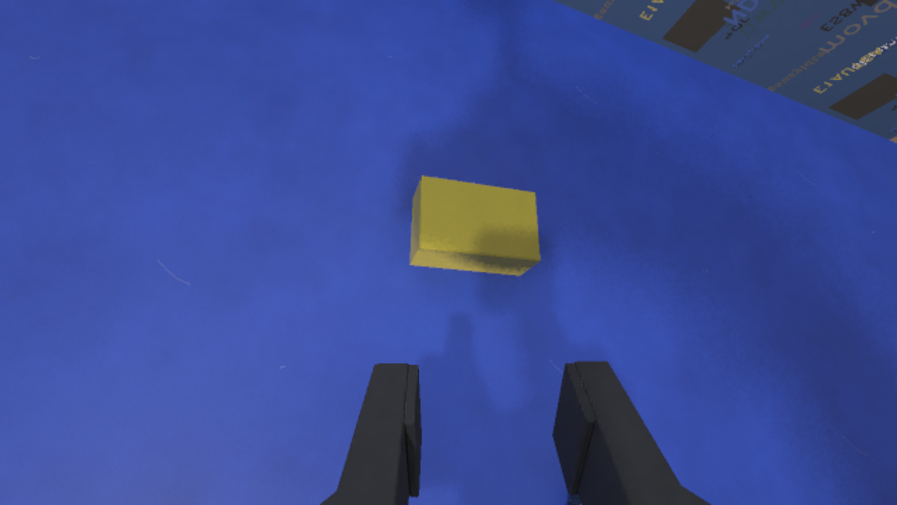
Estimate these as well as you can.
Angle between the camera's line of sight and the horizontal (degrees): 65
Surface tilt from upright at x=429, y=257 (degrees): 0
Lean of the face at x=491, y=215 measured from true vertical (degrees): 90
